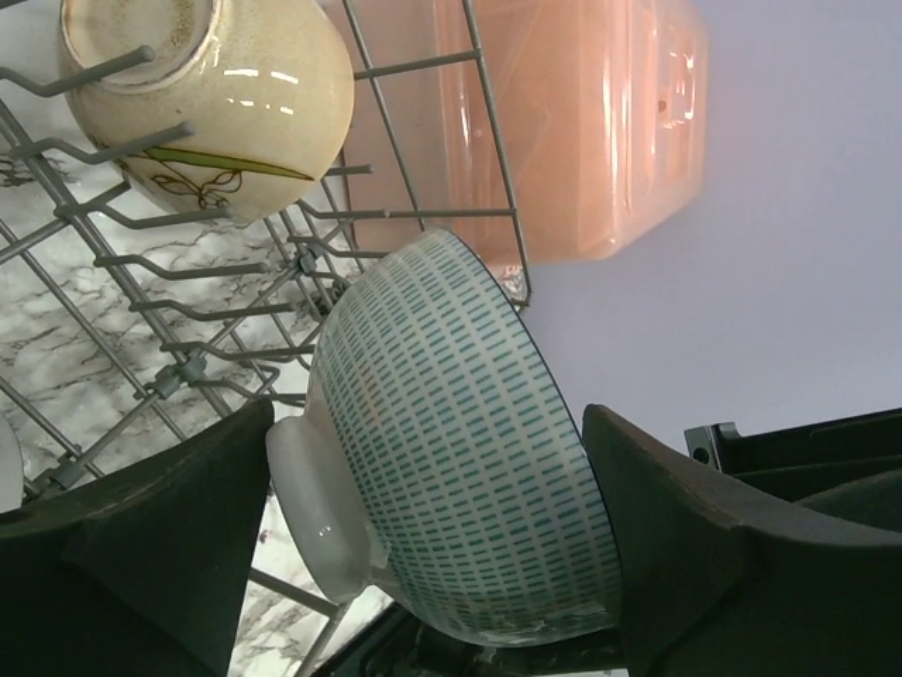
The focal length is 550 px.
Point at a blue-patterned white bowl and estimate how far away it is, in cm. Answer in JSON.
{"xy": [451, 437], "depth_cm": 11.0}
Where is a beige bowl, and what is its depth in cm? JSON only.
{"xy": [212, 100], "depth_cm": 19.3}
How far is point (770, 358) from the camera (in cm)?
66.4
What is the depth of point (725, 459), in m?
0.182
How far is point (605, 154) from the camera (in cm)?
33.8
